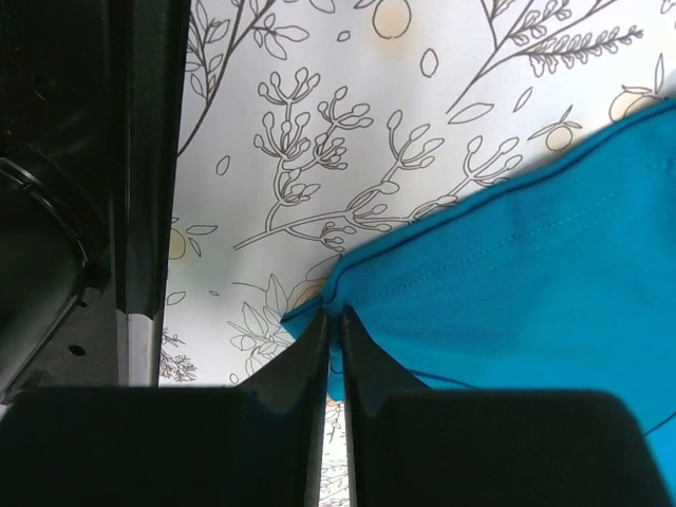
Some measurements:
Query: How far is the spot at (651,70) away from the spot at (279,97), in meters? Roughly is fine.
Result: 0.09
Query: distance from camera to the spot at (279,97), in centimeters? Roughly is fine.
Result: 11
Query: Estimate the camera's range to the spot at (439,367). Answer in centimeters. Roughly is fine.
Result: 16
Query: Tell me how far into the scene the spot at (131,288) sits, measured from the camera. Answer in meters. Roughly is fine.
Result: 0.15
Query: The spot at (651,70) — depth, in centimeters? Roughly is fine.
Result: 10
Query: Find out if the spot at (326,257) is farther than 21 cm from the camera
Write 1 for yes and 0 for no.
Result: 0
